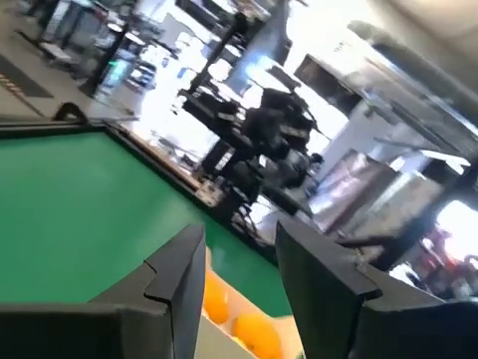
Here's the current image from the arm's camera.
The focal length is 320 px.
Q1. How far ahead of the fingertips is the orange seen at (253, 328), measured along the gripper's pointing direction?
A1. The axial distance from the jaws to the orange seen at (253, 328) is 22.0 centimeters.

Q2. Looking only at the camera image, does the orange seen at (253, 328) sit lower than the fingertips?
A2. Yes.

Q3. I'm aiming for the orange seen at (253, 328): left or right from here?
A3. The lateral correction needed for the orange seen at (253, 328) is to the right.

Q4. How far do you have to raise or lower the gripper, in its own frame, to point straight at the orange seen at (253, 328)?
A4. The up/down move of the end effector in its own frame that lines it up with the orange seen at (253, 328) is 25.3 centimeters down.

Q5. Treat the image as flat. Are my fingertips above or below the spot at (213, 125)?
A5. In the image, the fingertips are below the spot at (213, 125).

